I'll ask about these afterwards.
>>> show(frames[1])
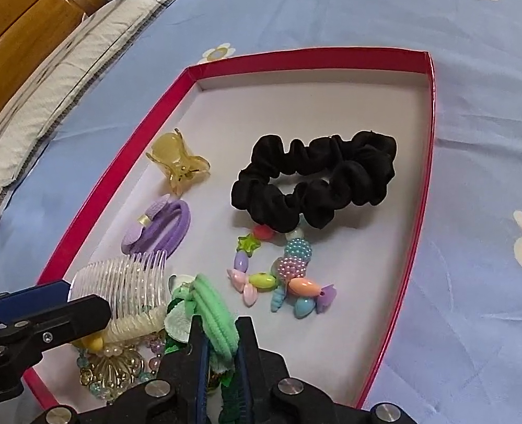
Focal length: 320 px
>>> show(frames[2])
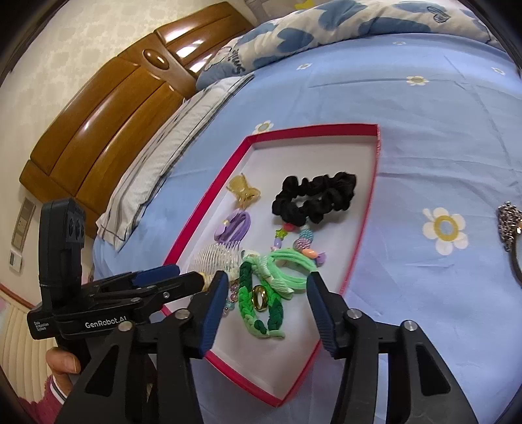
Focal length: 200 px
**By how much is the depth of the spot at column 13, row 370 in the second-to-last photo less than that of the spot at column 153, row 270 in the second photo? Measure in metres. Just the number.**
0.119

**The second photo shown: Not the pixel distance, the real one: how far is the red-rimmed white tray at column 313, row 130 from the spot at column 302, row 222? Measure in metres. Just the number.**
0.144

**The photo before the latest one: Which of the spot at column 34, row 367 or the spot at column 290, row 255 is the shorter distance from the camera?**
spot at column 290, row 255

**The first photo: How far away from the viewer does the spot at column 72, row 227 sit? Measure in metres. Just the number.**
0.205

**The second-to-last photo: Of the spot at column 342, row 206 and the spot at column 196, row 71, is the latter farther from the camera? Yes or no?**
Yes.

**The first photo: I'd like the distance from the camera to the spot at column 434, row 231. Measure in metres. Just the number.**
0.141

